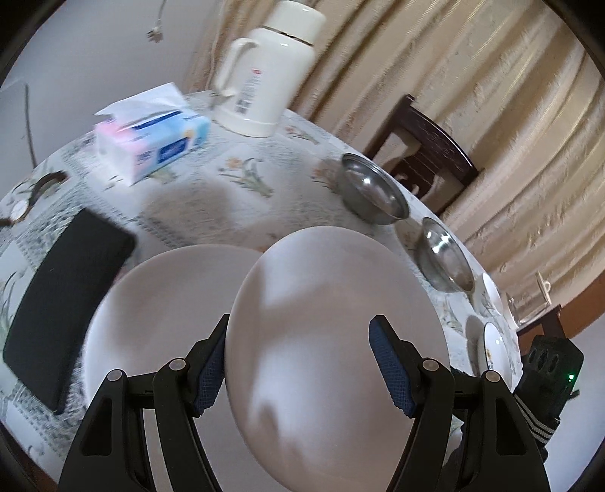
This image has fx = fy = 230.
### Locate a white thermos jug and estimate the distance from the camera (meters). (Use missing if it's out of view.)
(264, 72), 0.256m

